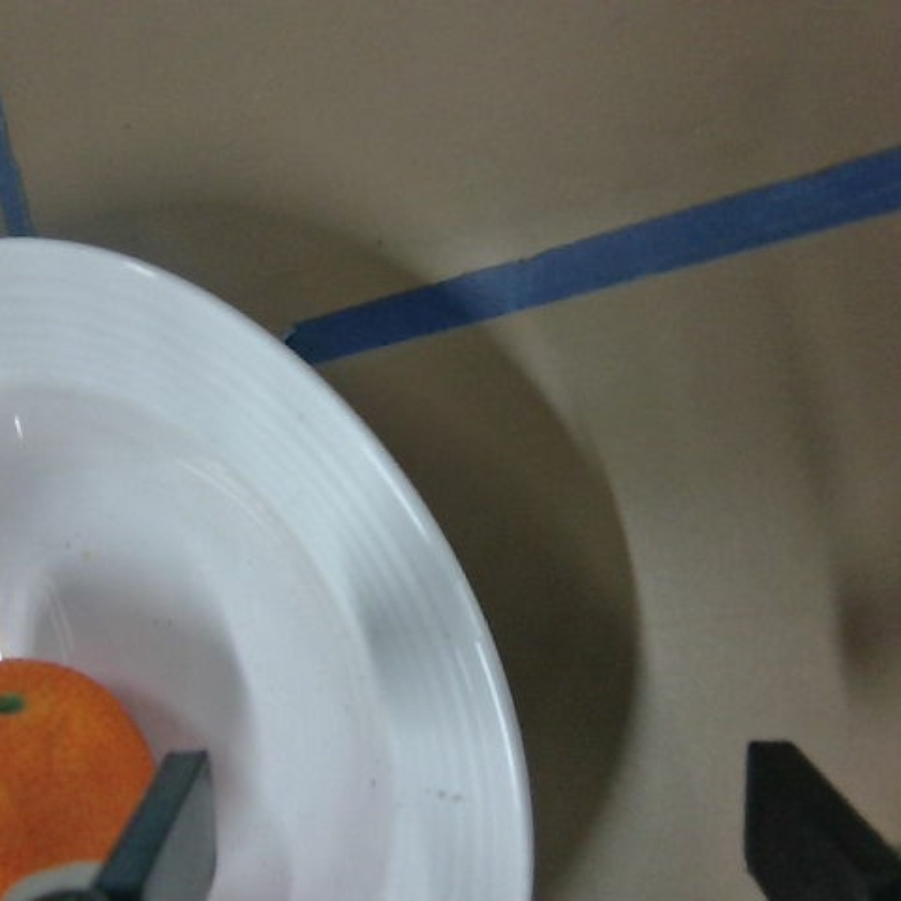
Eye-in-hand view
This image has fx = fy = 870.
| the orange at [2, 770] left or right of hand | Left. |
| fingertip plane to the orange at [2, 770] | 2.1 centimetres. |
